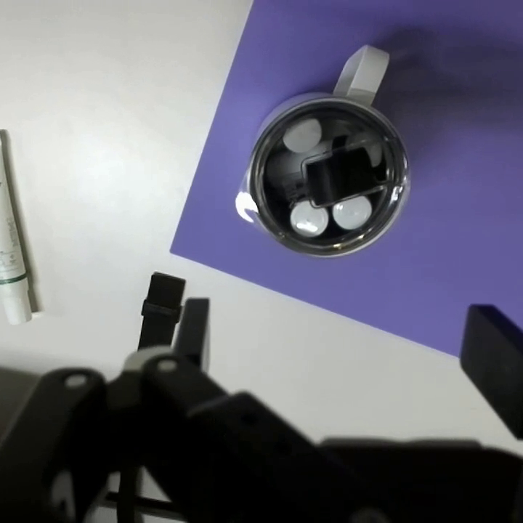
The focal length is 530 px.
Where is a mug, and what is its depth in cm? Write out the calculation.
Location: (323, 193)
Opposite edges: (303, 253), (371, 47)
Size in pixels = sqrt((371 - 303)**2 + (253 - 47)**2) = 217 px
Actual size ~ 11.5 cm
Depth = focal length * actual size / size in pixels = 530 * 11.5 / 217 = 28.1 cm
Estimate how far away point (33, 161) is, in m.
0.390
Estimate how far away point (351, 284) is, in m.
0.406
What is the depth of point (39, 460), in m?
0.088
